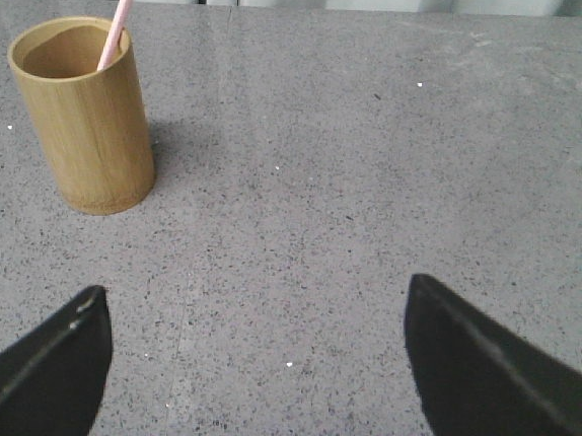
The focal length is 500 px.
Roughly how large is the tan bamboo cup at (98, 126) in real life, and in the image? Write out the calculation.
Actual span ≈ 14.9 cm
Endpoints: (57, 19), (130, 207)
Span in pixels = √((130 - 57)² + (207 - 19)²) = 202 px
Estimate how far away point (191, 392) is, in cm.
30.5
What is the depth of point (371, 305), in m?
0.35
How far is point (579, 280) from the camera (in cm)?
36.8
